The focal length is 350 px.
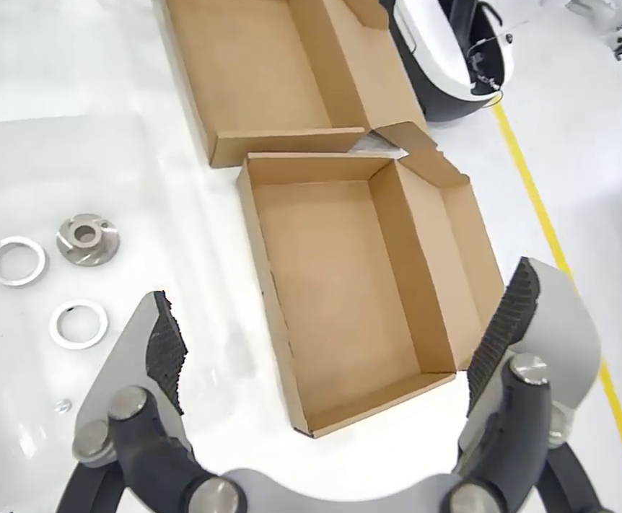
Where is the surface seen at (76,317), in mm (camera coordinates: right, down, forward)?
(-237, 61, 369)

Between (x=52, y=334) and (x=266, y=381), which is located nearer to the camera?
(x=52, y=334)

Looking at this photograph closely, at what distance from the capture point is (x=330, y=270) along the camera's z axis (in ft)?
1.572

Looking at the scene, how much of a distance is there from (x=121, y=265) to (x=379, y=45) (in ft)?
2.077

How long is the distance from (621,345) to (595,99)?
177.0 centimetres

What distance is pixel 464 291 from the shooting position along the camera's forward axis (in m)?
0.557

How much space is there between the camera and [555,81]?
2118 millimetres

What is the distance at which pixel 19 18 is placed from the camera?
43.0cm

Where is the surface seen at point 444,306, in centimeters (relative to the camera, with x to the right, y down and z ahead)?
(18.0, 6.9, 46.1)

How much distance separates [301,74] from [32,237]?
41.4 centimetres

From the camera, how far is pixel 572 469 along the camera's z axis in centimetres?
6.8

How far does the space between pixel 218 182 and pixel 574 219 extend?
7.064 ft

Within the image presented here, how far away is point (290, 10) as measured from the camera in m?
0.583

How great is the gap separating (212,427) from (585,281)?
2149mm

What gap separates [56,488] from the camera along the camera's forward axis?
324mm

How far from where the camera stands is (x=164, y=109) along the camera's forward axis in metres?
0.463

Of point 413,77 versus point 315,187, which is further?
point 413,77

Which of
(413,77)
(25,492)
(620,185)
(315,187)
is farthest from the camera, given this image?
(620,185)

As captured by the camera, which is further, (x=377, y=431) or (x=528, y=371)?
(x=377, y=431)

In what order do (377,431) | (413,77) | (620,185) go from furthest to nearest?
1. (620,185)
2. (413,77)
3. (377,431)

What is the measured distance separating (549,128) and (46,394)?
252.1 centimetres

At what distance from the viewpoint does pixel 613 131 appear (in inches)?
88.84

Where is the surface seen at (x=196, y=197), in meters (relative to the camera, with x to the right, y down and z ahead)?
(-0.142, -0.072, 0.445)
